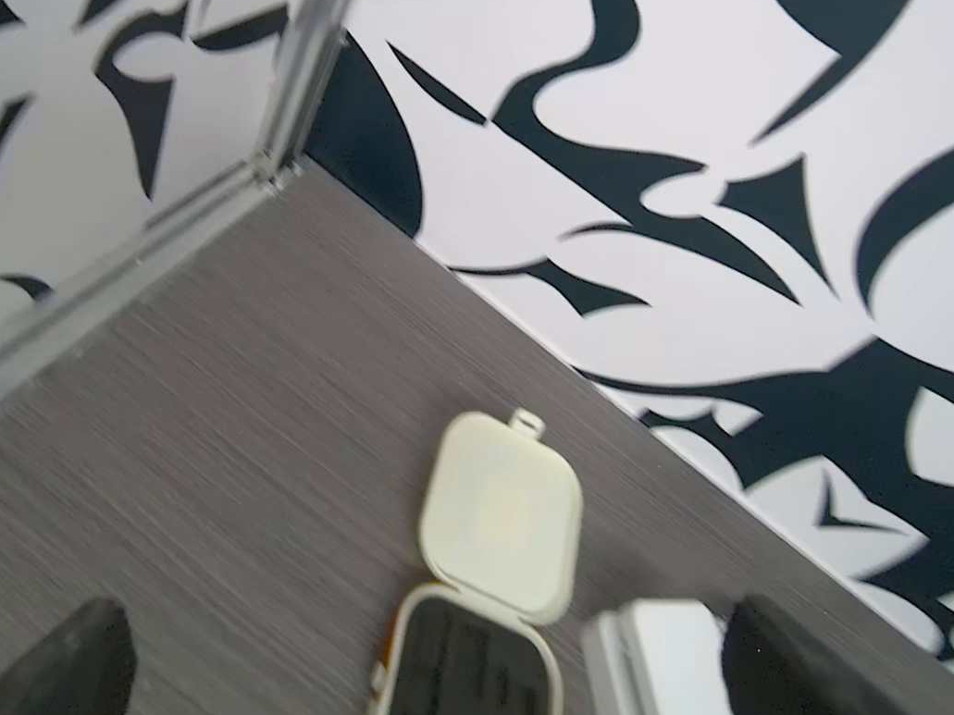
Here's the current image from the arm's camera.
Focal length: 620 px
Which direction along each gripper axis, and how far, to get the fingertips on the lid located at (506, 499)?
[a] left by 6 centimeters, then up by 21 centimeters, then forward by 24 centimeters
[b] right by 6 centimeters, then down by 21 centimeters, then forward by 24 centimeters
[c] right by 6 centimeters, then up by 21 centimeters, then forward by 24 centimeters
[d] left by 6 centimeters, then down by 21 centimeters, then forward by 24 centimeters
[b]
